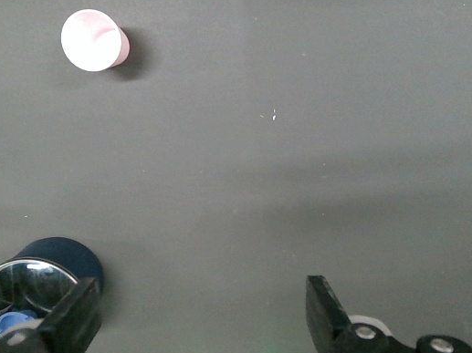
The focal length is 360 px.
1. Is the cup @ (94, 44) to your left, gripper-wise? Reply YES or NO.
YES
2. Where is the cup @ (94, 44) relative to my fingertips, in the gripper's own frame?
left 0.168 m, up 0.199 m, forward 0.328 m
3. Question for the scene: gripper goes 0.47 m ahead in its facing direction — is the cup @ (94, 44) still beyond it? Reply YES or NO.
NO
